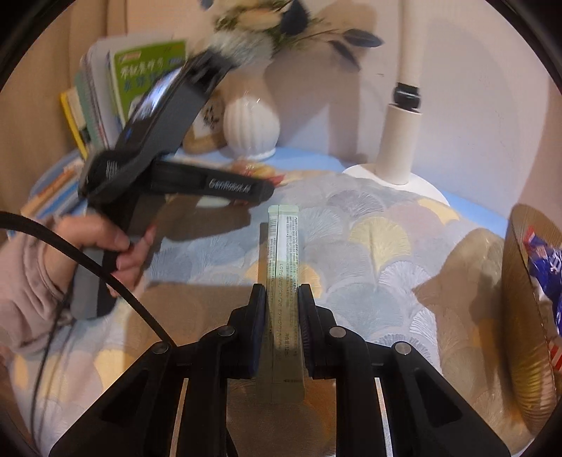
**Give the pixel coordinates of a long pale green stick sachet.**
283,239

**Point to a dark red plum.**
I don't see any dark red plum in this image.

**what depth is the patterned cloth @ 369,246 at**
approx. 169mm

